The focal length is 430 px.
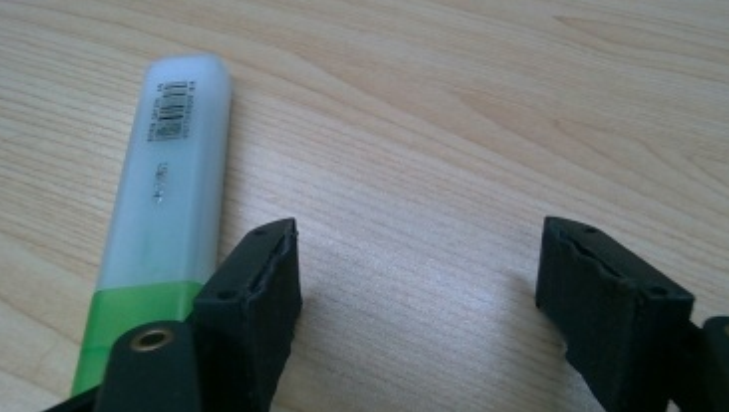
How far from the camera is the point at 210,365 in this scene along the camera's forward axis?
63mm

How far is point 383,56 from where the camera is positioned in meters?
0.155

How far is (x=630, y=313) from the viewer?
0.199 ft

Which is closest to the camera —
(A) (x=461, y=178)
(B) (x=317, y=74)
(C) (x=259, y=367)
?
(C) (x=259, y=367)

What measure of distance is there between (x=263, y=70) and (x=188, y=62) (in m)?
0.027

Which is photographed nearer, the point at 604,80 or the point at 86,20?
the point at 604,80

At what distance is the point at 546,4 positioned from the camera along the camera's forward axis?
169 millimetres

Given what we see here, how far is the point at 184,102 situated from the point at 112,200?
0.035m

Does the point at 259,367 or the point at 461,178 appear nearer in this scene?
the point at 259,367

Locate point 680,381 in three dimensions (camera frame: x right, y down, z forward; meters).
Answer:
(0.046, 0.025, 0.060)

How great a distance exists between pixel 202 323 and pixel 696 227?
12.5cm

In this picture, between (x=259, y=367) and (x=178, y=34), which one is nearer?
(x=259, y=367)

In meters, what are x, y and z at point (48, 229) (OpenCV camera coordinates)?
(-0.087, 0.007, 0.121)

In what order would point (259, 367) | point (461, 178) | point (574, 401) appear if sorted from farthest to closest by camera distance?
point (461, 178) > point (574, 401) > point (259, 367)

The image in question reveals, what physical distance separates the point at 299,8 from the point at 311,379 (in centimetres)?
13.9

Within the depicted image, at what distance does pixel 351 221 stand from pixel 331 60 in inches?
2.63

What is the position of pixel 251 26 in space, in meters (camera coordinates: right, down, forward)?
(-0.042, -0.068, 0.167)

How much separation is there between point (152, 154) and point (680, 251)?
0.140 m

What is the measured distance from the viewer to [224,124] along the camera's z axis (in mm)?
128

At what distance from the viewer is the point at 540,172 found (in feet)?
0.413

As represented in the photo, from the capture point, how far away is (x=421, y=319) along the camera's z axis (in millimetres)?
104

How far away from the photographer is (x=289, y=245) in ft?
0.270

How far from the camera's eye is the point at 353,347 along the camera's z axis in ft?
0.330
